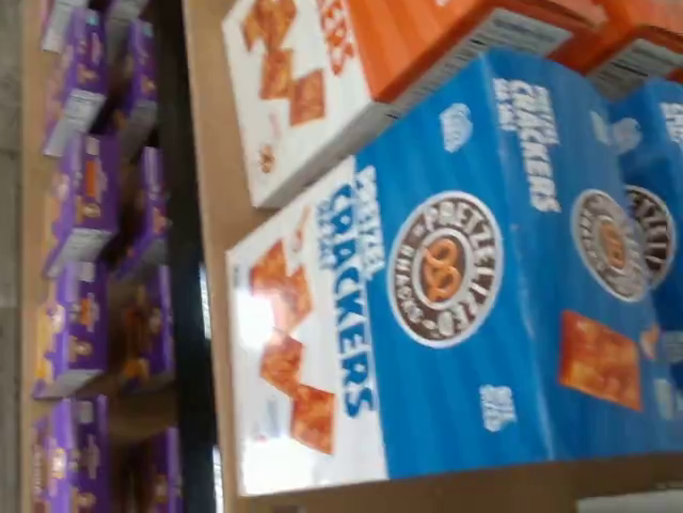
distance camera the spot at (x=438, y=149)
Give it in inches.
9.6 in
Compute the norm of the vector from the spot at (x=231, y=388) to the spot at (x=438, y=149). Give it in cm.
19.3 cm
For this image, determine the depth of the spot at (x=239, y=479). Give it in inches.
13.7 in
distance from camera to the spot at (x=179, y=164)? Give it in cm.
43.7 cm
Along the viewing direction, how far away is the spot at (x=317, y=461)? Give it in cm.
28.5 cm
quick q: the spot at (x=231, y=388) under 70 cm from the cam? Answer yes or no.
yes
